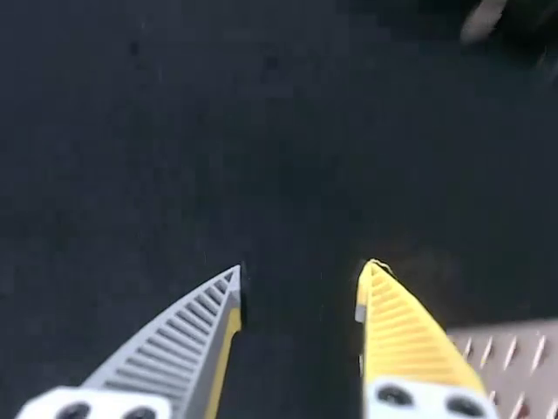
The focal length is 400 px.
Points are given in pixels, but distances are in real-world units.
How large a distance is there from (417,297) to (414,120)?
0.135m

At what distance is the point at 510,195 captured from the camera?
302mm

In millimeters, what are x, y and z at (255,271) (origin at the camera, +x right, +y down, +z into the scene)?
(-9, 43, 253)

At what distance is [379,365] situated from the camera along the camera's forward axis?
85mm

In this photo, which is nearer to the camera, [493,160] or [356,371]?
[356,371]

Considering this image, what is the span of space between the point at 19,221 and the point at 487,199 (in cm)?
31.9

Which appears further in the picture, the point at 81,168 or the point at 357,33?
the point at 357,33

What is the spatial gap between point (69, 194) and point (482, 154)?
299mm

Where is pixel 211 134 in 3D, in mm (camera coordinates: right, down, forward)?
(-41, -49, 278)

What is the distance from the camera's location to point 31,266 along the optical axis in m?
0.233

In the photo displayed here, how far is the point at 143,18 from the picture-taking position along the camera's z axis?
29.9cm

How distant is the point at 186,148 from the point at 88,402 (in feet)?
0.704

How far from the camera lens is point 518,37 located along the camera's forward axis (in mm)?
353

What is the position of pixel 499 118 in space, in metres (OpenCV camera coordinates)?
(0.188, -0.070, 0.325)

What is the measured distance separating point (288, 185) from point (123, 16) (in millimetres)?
178

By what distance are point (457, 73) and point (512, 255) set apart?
6.05 inches

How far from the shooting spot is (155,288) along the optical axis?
0.240 m

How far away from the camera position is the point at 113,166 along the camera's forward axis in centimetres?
25.9

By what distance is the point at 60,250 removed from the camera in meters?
0.238

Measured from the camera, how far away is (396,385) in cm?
7.5
